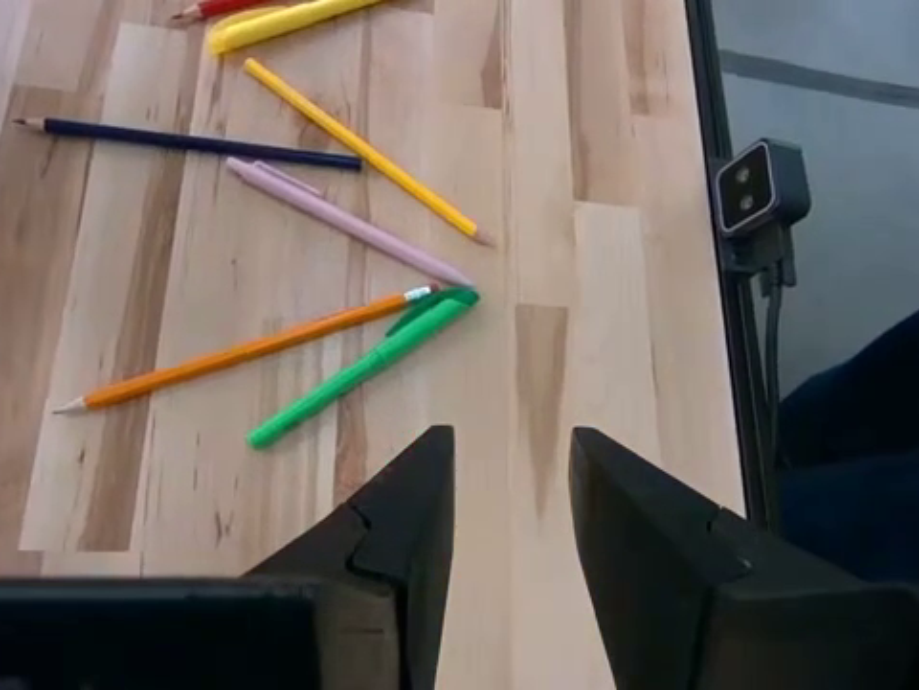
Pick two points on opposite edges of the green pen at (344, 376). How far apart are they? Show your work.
True size ≈ 13.6 cm
Edge pixels: (249, 444), (466, 290)
Size in the image = sqrt((466 - 249)^2 + (444 - 290)^2) = 266 px
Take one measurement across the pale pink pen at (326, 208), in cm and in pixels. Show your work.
True size ≈ 14.7 cm
Edge pixels: (230, 159), (472, 283)
Size in the image = sqrt((472 - 230)^2 + (283 - 159)^2) = 272 px
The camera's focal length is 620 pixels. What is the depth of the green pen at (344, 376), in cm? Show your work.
Distance = focal length * true size / size in the image = 620 * 13.6 / 266 = 31.7 cm
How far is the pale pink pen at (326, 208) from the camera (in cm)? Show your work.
Distance = focal length * true size / size in the image = 620 * 14.7 / 272 = 33.5 cm
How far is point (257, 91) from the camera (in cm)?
35.3
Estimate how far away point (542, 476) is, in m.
0.334
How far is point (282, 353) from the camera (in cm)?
31.8
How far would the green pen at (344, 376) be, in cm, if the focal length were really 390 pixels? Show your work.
Distance = focal length * true size / size in the image = 390 * 13.6 / 266 = 19.9 cm
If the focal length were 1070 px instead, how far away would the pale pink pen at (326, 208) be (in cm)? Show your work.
Distance = focal length * true size / size in the image = 1070 * 14.7 / 272 = 57.8 cm
